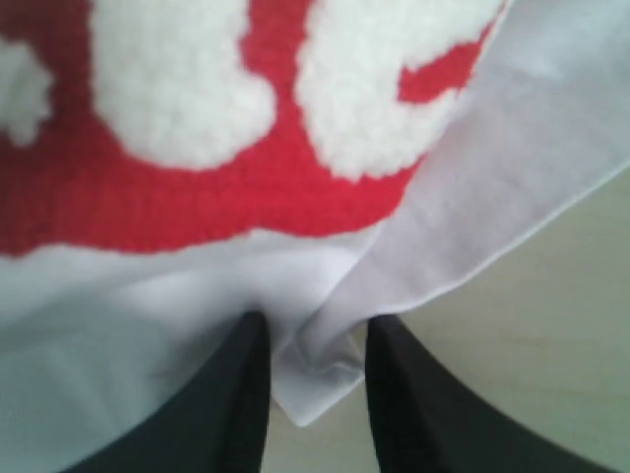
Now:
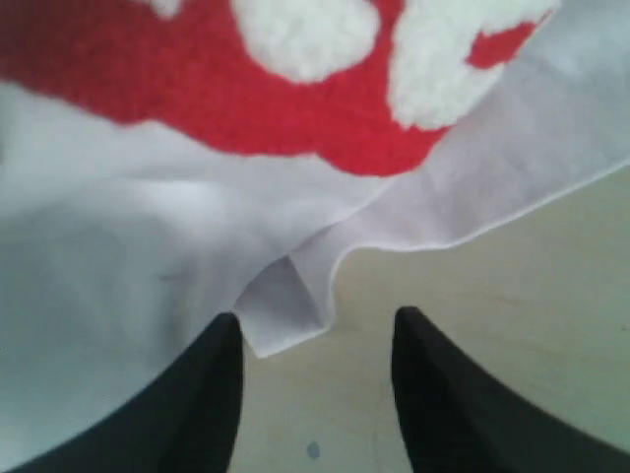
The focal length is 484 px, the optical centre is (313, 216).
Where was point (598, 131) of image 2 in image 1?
[593, 132]
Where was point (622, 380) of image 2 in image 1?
out of view
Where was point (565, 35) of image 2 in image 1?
[534, 36]
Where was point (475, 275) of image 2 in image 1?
[493, 311]
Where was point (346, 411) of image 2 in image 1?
out of view
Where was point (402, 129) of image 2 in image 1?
[351, 183]
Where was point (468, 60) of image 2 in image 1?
[401, 100]
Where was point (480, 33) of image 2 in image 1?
[405, 71]
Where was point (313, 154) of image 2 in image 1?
[254, 230]
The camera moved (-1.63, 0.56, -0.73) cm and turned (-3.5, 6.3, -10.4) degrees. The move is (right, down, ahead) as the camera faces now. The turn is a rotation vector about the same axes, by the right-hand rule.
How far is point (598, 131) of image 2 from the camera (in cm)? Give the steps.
In image 1: (593, 132)
Lens distortion: small
Without the rotation = (593, 132) rotated by (3.5, -6.3, 10.4) degrees = (541, 152)
Shift in x = 541 - 598 = -57 px
Pixels from centre = 541 - 313 = 228 px
Depth = (focal length * move right - pixels from centre * move ahead) / shift = (484 * (-1.63) - 228 * (-0.73)) / (-57) = (-788.92 - (-166.44)) / (-57) = -622.48 / (-57) = 10.9 cm
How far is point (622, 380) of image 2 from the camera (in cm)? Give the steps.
In image 1: out of view, so can't triangulate
Depth ~ 10.9 cm
